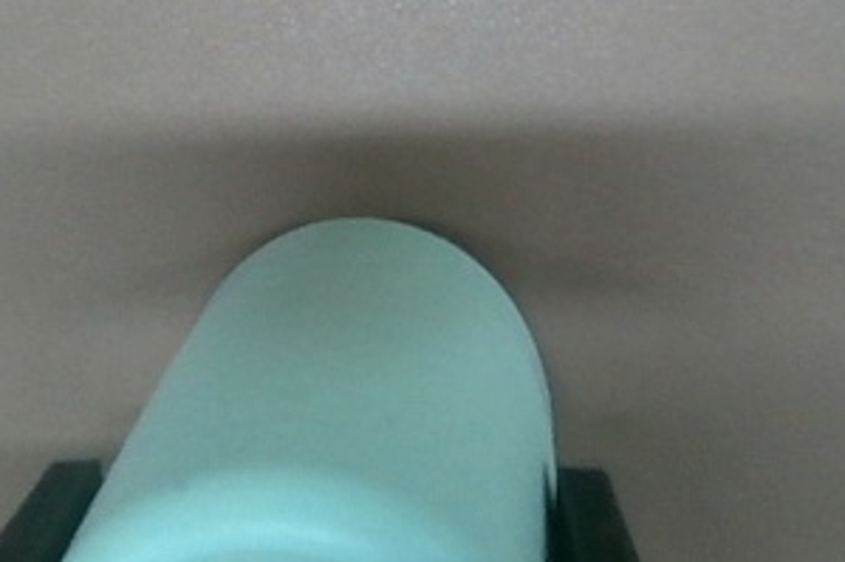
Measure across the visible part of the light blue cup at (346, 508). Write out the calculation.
True size: about 5.4 cm
Edge pixels: (94, 508), (546, 508)
Apparent size = 546 - 94 = 452 px
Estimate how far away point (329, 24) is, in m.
0.188
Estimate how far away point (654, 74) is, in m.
0.186
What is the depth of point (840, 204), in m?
0.186
